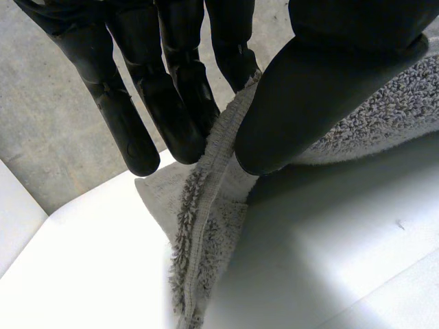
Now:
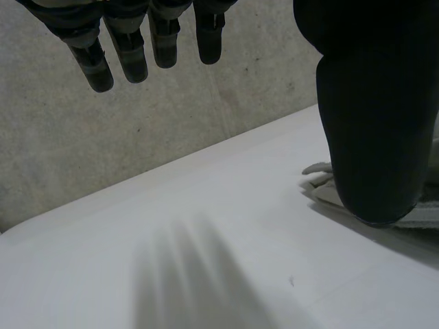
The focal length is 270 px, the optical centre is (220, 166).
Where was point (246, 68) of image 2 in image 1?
[275, 16]
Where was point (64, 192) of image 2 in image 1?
[101, 171]
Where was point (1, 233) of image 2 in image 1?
[48, 215]
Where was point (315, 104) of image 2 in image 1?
hidden
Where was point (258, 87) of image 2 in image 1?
[289, 36]
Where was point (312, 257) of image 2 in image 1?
[418, 195]
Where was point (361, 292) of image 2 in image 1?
out of view
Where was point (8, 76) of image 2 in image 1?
[29, 55]
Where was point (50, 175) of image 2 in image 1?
[85, 155]
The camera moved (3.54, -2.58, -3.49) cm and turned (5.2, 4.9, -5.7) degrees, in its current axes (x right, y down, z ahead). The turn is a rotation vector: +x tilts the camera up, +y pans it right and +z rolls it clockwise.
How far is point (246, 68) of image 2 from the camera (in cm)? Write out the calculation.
Match in image 1: (275, 16)
Lens distortion: small
With the camera's turn undone = (275, 16) rotated by (-5.2, -4.9, 5.7) degrees = (262, 53)
Shift in x = 262 - 246 = 16 px
Pixels from centre = 262 - 220 = 42 px
Depth = (focal length * move right - pixels from centre * move ahead) / shift = (270 * 3.54 - 42 * (-3.49)) / 16 = (955.8 - (-146.58)) / 16 = 1102.38 / 16 = 68.9 cm
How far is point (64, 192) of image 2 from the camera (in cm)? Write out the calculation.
Match in image 1: (101, 171)
Lens distortion: small
With the camera's turn undone = (101, 171) rotated by (-5.2, -4.9, 5.7) degrees = (71, 183)
Shift in y = 183 - 192 = -9 px, too small to triangulate
Estimated depth ≈ 62.1 cm
